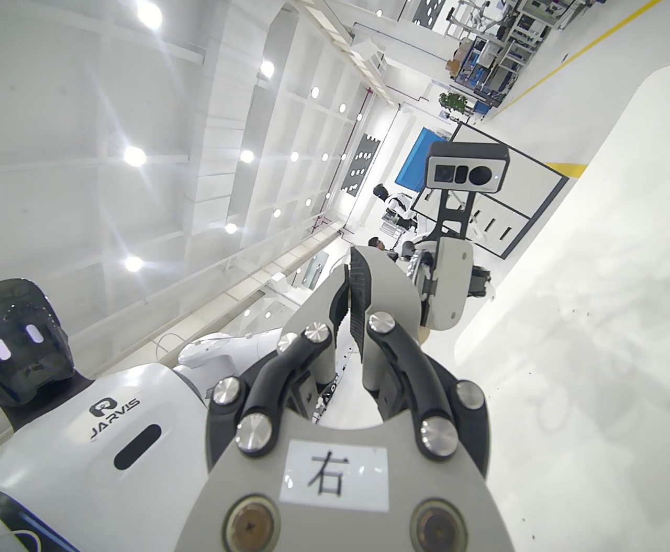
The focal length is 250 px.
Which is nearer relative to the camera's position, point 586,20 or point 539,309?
point 539,309

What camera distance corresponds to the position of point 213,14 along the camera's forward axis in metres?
2.589

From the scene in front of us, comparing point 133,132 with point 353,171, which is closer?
point 133,132

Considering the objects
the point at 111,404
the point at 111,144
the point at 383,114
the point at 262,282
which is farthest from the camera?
the point at 383,114

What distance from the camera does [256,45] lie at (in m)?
3.095

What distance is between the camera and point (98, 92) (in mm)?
2064

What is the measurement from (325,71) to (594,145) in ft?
15.482

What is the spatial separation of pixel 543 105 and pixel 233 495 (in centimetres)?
446.5

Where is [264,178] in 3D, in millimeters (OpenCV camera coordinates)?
(-1446, -1608, 4686)

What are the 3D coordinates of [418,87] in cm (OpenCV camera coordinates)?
(187.6, -426.3, 591.2)

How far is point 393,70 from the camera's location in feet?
19.575

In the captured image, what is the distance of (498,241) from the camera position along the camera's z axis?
80.17 inches

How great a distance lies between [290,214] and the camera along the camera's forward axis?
599.1cm

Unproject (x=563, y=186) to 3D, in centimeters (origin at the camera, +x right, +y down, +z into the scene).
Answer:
(161.2, -55.1, 173.9)

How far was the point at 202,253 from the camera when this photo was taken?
4226 millimetres

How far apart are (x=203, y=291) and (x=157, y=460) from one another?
16.247 ft

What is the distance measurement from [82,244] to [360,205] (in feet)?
18.356

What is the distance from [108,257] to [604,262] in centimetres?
414.6

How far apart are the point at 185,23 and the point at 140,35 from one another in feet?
1.773

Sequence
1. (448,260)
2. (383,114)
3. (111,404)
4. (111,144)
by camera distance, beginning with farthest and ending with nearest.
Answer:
(383,114)
(111,144)
(111,404)
(448,260)

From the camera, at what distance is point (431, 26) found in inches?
201.34

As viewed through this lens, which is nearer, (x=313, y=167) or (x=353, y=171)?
(x=313, y=167)

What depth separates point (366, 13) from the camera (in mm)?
4919
